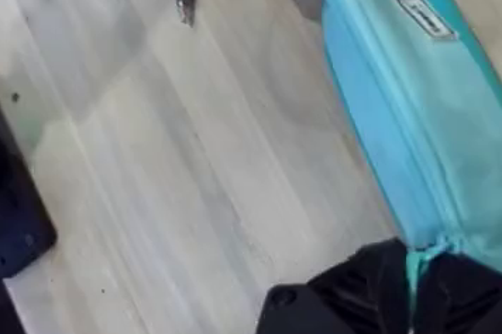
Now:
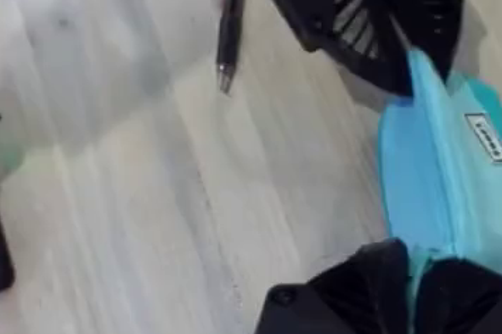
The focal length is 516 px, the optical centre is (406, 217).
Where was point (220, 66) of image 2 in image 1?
out of view
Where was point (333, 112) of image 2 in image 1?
[289, 19]
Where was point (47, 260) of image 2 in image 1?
[78, 214]
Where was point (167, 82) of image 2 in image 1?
[141, 30]
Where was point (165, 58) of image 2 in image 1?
[136, 7]
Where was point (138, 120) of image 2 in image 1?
[125, 71]
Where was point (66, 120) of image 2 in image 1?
[68, 86]
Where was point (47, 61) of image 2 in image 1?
[43, 37]
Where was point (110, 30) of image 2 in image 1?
out of view
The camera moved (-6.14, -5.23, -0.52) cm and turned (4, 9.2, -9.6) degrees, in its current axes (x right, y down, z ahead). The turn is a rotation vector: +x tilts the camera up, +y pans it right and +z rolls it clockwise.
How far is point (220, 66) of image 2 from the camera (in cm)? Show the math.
Same point in image 1: out of view, so can't triangulate
Estimated depth ~ 33.9 cm
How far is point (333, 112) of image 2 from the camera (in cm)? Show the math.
Same point in image 1: (289, 19)
Lens distortion: small
Corrected for the turn = (289, 19) rotated by (-4, -9.2, 9.6) degrees = (236, 27)
Shift in x = 236 - 333 = -97 px
Pixels from centre = 236 - 406 = -170 px
Depth = (focal length * move right - pixels from centre * move ahead) / shift = (516 * (-6.14) - (-170) * (-0.52)) / (-97) = (-3168.24 - 88.4) / (-97) = -3256.64 / (-97) = 33.6 cm
